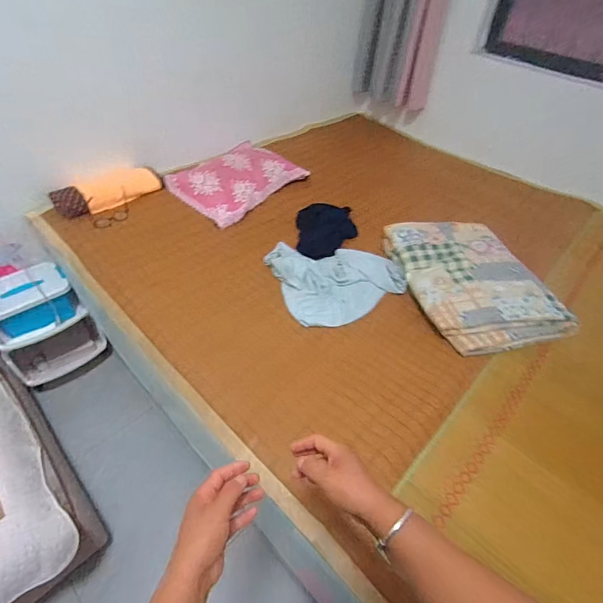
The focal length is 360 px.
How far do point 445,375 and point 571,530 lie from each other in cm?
39.4

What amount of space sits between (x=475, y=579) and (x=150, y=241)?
1291 millimetres

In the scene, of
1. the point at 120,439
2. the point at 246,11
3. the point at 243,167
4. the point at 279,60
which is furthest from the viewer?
the point at 279,60

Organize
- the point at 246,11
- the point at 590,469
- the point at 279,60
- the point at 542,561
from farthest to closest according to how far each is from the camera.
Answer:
the point at 279,60 → the point at 246,11 → the point at 590,469 → the point at 542,561

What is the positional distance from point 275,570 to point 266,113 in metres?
2.218

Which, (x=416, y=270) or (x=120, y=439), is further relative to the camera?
(x=120, y=439)

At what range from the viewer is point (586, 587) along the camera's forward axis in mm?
693

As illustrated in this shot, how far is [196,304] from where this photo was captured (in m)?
1.127

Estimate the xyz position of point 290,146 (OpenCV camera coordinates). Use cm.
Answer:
(-6.4, -91.0, 214.4)

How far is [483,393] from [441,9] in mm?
1901

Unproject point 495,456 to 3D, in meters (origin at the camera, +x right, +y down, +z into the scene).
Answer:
(0.442, 0.354, 0.825)

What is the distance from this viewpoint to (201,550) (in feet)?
1.235

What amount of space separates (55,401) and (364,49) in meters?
2.388

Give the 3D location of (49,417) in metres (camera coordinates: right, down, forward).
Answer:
(-1.017, 0.470, 1.502)

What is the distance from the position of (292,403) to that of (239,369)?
0.170 meters

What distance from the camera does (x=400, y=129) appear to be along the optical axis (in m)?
2.172

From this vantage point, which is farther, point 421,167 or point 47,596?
point 421,167

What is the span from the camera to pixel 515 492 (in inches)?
30.88

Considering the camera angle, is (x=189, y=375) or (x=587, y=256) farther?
(x=587, y=256)

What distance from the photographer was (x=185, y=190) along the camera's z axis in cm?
150.0

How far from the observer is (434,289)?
115.0cm

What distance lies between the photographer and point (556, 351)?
105.4cm

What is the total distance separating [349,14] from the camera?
2024mm
